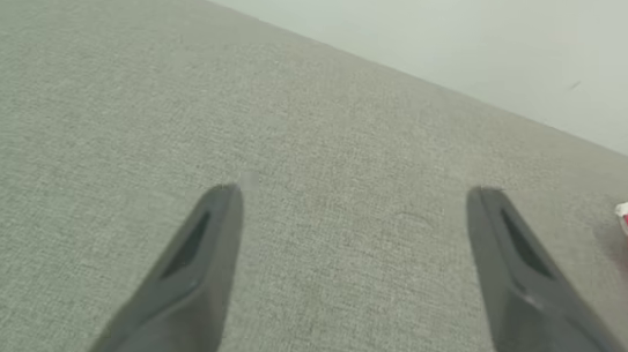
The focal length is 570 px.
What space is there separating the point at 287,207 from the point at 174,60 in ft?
0.52

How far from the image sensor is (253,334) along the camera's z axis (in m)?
0.23

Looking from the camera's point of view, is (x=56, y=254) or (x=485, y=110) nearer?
(x=56, y=254)

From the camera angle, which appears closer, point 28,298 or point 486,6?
point 28,298

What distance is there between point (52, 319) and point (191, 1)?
0.35m

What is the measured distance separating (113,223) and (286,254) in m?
0.08

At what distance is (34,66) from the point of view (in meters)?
0.33

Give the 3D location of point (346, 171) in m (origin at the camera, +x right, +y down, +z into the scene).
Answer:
(0.019, -0.003, 0.325)

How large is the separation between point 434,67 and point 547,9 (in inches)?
5.68

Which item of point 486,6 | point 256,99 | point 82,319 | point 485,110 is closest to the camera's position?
point 82,319

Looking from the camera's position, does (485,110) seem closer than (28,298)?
No

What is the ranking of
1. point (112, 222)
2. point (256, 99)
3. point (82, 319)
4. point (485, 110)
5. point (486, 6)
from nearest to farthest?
point (82, 319)
point (112, 222)
point (256, 99)
point (485, 110)
point (486, 6)

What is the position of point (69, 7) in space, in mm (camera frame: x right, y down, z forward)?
(-182, -126, 419)

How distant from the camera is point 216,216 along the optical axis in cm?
9.9

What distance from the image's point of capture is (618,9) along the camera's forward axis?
62.3cm

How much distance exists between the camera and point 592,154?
0.46m

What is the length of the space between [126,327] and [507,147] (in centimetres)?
38.5

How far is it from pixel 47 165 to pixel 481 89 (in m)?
0.55

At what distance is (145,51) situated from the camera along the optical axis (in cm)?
38.4

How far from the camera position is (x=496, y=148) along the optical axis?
1.338ft

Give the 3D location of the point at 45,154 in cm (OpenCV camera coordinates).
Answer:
(-13.0, -1.1, 27.3)

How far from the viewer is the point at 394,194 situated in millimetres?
318

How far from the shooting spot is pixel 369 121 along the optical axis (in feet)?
1.26
